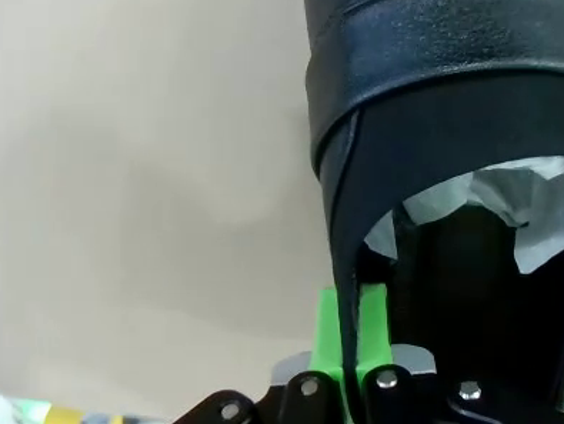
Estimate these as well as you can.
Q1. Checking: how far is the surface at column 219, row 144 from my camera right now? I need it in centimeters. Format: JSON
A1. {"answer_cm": 19.7}

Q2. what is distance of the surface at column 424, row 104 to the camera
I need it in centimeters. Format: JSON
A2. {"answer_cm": 9.3}

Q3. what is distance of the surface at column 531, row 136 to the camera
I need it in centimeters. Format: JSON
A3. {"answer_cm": 8.7}

